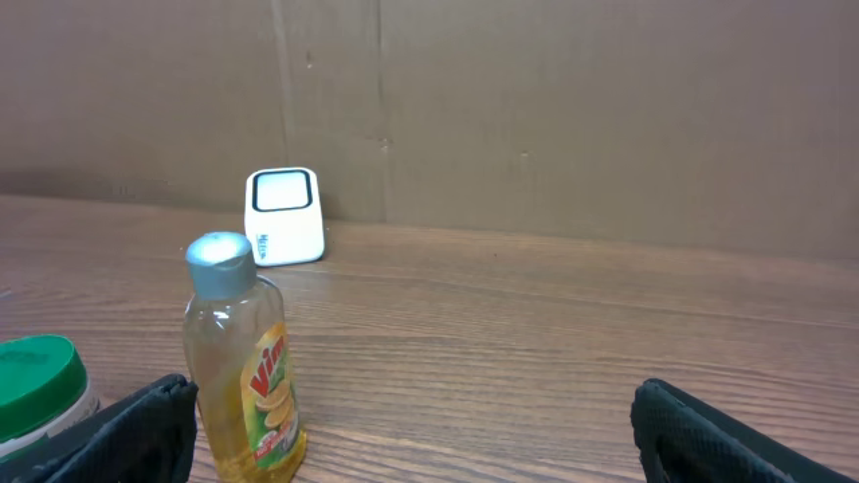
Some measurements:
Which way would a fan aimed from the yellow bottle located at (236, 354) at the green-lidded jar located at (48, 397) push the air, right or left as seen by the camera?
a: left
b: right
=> a
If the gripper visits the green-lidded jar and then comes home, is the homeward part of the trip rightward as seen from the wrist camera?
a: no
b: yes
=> b
